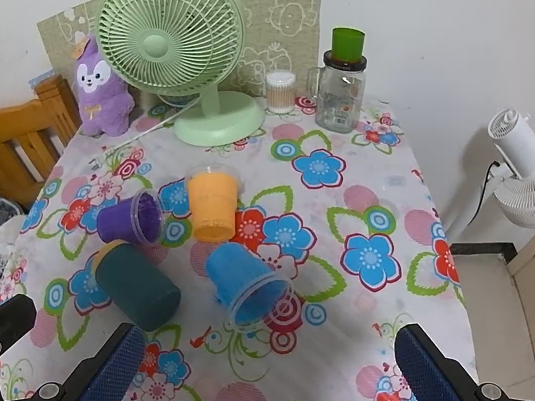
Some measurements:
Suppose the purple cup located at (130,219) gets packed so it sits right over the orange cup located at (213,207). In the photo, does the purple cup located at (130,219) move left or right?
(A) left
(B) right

(B)

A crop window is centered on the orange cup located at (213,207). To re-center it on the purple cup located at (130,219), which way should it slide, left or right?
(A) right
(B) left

(B)

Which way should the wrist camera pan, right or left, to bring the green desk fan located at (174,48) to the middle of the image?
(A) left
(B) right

(A)

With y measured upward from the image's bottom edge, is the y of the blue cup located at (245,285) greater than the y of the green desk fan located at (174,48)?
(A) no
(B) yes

(A)

